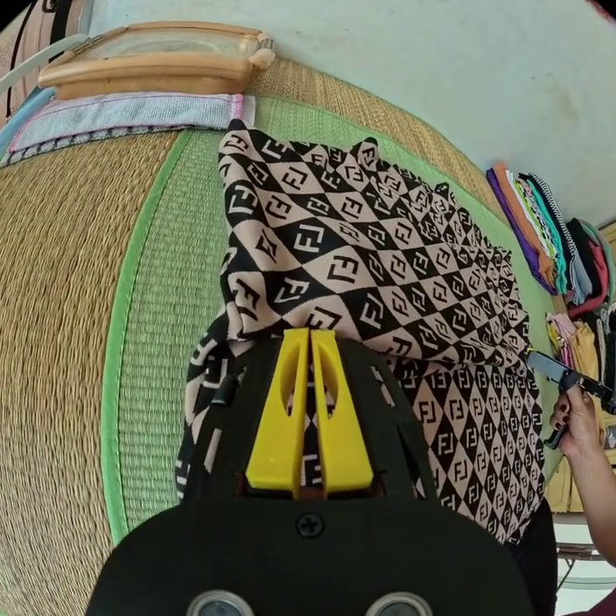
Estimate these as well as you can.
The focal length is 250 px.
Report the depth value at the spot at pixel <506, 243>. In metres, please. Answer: ~0.625 metres.
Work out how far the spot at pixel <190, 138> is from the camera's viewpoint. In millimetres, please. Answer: ~255 millimetres.
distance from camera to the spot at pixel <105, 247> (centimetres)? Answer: ~17.7 centimetres.
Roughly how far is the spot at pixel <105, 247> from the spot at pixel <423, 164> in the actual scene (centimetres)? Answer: ~65.0 centimetres.
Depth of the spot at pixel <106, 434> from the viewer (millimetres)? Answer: ~124 millimetres.
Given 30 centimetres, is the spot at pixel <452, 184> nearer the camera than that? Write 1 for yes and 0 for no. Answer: 0
